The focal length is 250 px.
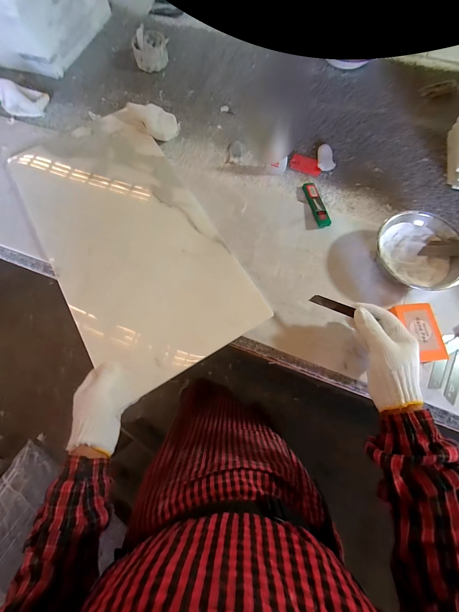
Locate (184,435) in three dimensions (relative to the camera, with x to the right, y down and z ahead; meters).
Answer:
(-0.093, 0.267, 0.517)

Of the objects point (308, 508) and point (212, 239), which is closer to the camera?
point (308, 508)

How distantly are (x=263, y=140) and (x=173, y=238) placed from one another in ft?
1.080

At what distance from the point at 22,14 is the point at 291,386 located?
138.5 centimetres

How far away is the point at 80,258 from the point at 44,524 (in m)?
0.387

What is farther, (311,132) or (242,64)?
(242,64)

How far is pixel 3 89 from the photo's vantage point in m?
0.571

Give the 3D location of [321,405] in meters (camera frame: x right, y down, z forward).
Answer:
(0.413, 0.444, 1.119)

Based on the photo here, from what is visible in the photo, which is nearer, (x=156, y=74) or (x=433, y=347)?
(x=433, y=347)

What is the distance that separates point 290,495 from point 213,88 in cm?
88.2

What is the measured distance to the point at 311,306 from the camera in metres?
0.445

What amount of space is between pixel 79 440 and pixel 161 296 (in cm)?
24.5

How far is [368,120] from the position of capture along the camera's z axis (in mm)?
596

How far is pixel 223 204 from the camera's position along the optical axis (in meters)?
0.512

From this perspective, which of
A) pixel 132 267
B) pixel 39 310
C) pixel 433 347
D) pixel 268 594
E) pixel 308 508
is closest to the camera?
pixel 268 594

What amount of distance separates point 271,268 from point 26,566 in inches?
19.41

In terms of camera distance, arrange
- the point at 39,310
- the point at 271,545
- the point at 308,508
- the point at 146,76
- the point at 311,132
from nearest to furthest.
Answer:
the point at 271,545 < the point at 308,508 < the point at 311,132 < the point at 146,76 < the point at 39,310

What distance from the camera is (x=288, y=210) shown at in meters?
0.512

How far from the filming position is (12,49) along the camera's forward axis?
23.79 inches

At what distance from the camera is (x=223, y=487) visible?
32.7 cm

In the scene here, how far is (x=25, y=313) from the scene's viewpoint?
1.313 m

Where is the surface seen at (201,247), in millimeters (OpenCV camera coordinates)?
(-55, -113, 482)

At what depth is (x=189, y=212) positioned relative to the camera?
0.501 meters
